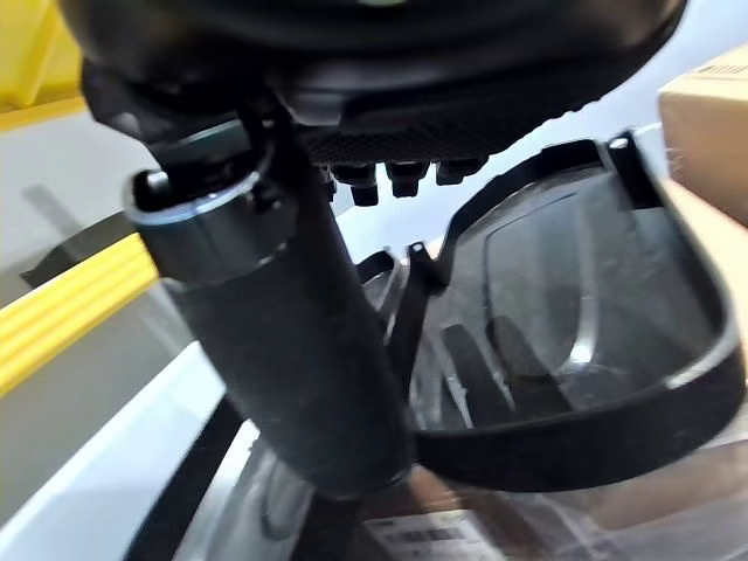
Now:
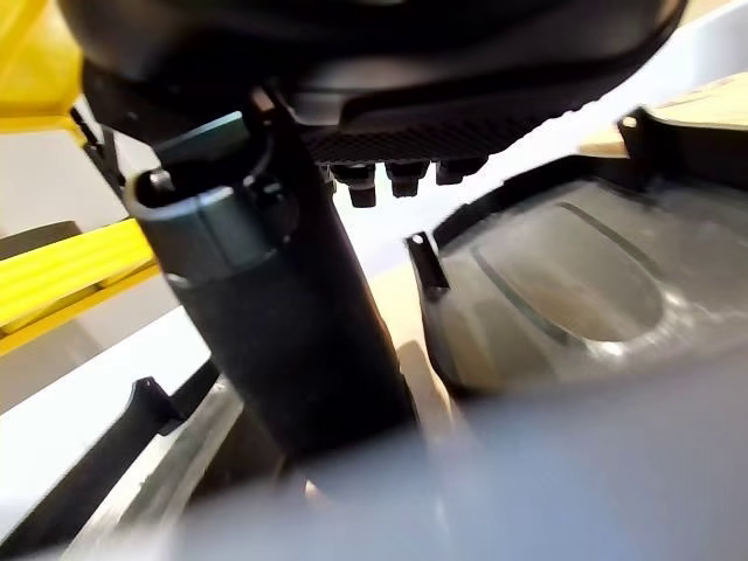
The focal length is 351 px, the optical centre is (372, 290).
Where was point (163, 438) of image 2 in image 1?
hidden
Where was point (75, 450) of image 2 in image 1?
[183, 435]
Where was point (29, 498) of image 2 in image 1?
[154, 481]
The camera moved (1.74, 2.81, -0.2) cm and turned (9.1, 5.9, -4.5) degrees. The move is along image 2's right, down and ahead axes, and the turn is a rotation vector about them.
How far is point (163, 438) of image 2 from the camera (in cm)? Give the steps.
Match in image 1: hidden, so can't triangulate
Depth ≈ 20.1 cm
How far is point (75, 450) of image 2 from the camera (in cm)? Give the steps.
Match in image 1: (183, 435)
Lens distortion: small
Without the rotation = (183, 435) rotated by (-9.1, -5.9, 4.5) degrees = (99, 499)
Parallax in y = 499 - 450 = 49 px
Pixels from centre = 499 - 290 = 209 px
Depth = (focal length · move down - pixels from centre · move ahead) / parallax = (351 · 2.81 - 209 · (-0.2)) / 49 = (986.31 - (-41.8)) / 49 = 1028.11 / 49 = 21.0 cm
